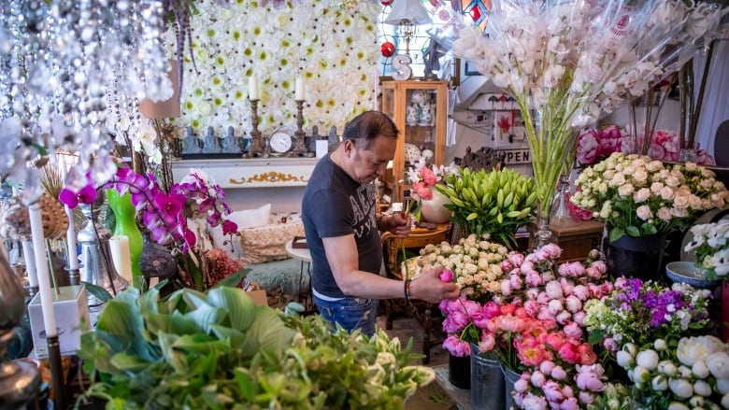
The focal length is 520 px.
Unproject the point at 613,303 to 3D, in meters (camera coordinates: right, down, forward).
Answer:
(0.63, 0.25, 1.31)

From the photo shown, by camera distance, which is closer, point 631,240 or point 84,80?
point 84,80

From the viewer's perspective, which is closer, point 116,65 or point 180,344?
point 180,344

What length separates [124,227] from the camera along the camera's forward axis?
144 cm

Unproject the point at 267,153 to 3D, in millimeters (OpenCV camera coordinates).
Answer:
(-817, -434, 4355)

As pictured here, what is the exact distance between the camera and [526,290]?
153cm

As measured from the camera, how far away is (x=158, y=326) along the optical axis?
69 centimetres

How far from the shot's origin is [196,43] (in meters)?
4.20

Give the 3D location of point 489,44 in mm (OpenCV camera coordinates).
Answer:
(426, -549, 1762)

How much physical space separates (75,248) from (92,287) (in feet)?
0.42

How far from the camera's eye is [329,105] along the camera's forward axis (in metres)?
4.62

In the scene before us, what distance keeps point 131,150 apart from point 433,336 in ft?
7.79

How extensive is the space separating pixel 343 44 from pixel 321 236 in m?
3.30

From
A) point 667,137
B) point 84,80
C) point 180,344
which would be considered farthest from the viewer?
point 667,137

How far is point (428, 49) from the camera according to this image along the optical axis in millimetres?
4367

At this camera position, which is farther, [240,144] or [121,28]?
[240,144]

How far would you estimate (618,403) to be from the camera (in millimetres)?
1148

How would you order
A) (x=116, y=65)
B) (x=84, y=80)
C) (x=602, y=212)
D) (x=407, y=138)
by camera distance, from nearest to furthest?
1. (x=84, y=80)
2. (x=116, y=65)
3. (x=602, y=212)
4. (x=407, y=138)

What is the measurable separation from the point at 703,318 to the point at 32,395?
134cm

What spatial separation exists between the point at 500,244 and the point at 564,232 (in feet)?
0.93

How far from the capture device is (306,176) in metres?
4.37

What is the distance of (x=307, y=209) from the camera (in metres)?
1.68

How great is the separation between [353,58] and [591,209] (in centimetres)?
332
